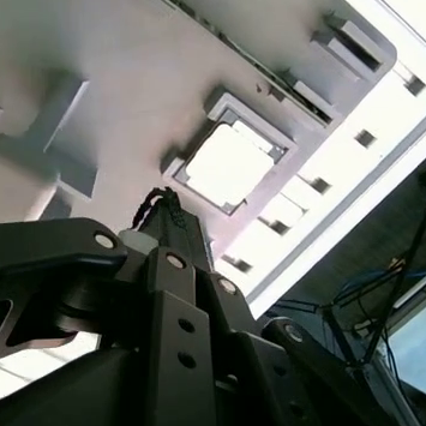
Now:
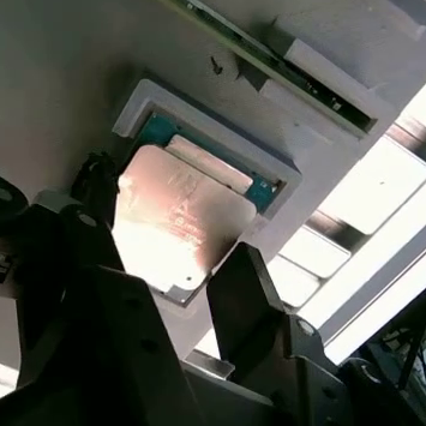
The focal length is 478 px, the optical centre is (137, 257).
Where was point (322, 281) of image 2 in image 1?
[304, 211]
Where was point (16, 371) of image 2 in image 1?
hidden
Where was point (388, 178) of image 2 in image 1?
[341, 152]
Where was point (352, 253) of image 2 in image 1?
[321, 195]
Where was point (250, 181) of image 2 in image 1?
[271, 147]
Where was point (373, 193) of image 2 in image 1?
[334, 160]
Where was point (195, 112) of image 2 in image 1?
[248, 110]
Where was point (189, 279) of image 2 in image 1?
[235, 198]
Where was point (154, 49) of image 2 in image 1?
[229, 78]
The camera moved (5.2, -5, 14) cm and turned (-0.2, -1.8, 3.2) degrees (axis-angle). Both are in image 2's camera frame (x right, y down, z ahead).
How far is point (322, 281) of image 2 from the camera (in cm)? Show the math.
Match in image 1: (304, 211)
Lens distortion: small
Without the rotation = (304, 211) rotated by (0.2, 1.8, -3.2) degrees = (318, 199)
Disparity in y = 199 − 281 = -82 px
Pixels from centre = 199 − 257 = -58 px
Depth = (focal length × move down − pixels from centre × move ahead) / disparity = (478 × (-5) − (-58) × 14) / (-82) = (-2390 − (-812)) / (-82) = -1578 / (-82) = 19.2 cm
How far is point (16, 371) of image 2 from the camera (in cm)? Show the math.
Match in image 1: hidden, so can't triangulate
Depth ≈ 21.4 cm
